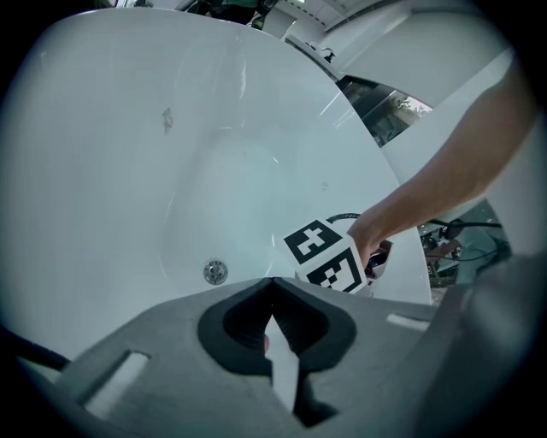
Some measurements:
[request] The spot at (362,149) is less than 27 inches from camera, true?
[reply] yes
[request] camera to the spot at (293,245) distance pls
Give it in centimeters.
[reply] 14.9 centimeters
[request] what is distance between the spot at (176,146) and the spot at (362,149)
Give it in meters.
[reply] 0.608 meters
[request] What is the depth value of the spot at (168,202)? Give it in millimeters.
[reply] 301 millimeters
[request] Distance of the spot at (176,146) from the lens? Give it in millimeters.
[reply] 301 millimeters
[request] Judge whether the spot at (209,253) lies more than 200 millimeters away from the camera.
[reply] yes
